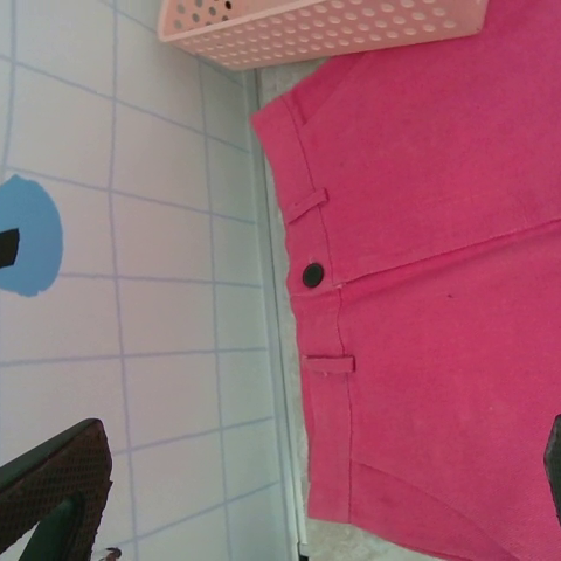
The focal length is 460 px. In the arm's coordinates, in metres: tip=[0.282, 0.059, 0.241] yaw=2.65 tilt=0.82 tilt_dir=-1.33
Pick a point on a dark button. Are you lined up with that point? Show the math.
Dark button: pixel (313, 275)
Spot straight below the gripper: (547, 370)
Error right in the picture ~ -0.178 m
Error up in the picture ~ 0.074 m
Picture right, in the arm's axes = (cos(yaw), sin(yaw)) = (cos(2.65), sin(2.65)) = (-0.882, 0.472)
Picture up, in the arm's axes = (-sin(yaw), cos(yaw)) = (-0.472, -0.882)
Move = error right * picture right + error up * picture up = -0.178 * (-0.882, 0.472) + 0.074 * (-0.472, -0.882) = (0.122, -0.149) m
New position = tip + move = (0.282, 0.059) + (0.122, -0.149) = (0.404, -0.090) m
Length of the move = sqrt(0.122**2 + (-0.149)**2) = 0.193 m
Lined up (within 0.02 m)? 0.193 >= 0.02, so no
